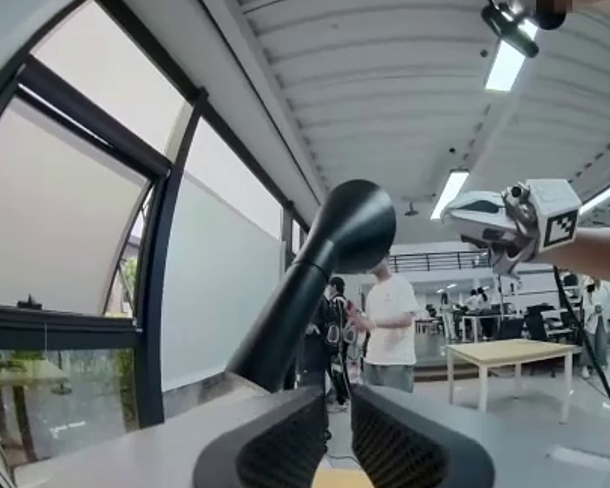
Prompt: How far away does the point at (247, 247) sit from the point where this was shot?
A) 1.37 metres
B) 2.03 metres
C) 3.02 metres
Response: B) 2.03 metres

Prompt: What depth does the camera see the point at (414, 235) at?
A) 4.03 metres
B) 6.57 metres
Response: A) 4.03 metres

Prompt: Tell me the distance between the point at (457, 77) and the point at (241, 271).
A) 2.39 metres
B) 3.36 metres
C) 6.64 metres
D) 4.73 metres
Response: A) 2.39 metres

Prompt: Give me the range from the camera to the point at (457, 77).
A) 2.51 metres
B) 0.77 metres
C) 1.39 metres
Response: C) 1.39 metres

Prompt: How far from the point at (289, 128) is the point at (312, 125)?
A) 0.33 metres
B) 2.08 metres
C) 1.13 metres
D) 0.61 metres
Response: A) 0.33 metres

Prompt: How far does the camera sit from the point at (241, 271)?
A) 1.90 metres
B) 1.35 metres
C) 0.68 metres
D) 0.96 metres
Response: A) 1.90 metres

Prompt: delta depth the point at (289, 128) vs the point at (189, 101)?
A) 1.00 metres
B) 0.55 metres
Response: B) 0.55 metres

